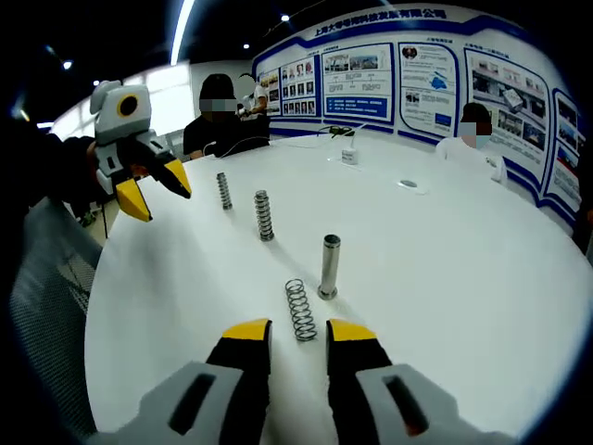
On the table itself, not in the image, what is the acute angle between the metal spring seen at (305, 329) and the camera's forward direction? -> Approximately 9°.
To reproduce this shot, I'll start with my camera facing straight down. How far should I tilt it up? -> Approximately 58°.
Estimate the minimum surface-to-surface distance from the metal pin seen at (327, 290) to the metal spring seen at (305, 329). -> Approximately 10 mm.
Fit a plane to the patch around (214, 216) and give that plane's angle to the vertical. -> Approximately 90°.
